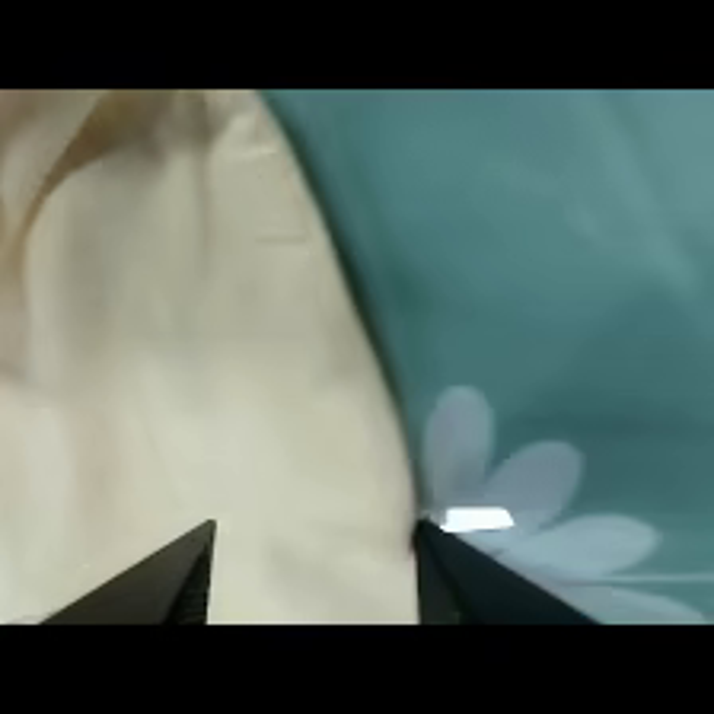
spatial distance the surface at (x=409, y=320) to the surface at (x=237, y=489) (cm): 8.7
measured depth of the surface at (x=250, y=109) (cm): 15.5
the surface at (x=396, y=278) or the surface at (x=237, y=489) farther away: surface at (x=237, y=489)
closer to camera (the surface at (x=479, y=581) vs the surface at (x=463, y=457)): surface at (x=479, y=581)
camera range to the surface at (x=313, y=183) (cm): 15.7
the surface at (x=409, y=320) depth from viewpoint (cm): 16.4
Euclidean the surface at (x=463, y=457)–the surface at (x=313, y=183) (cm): 7.4
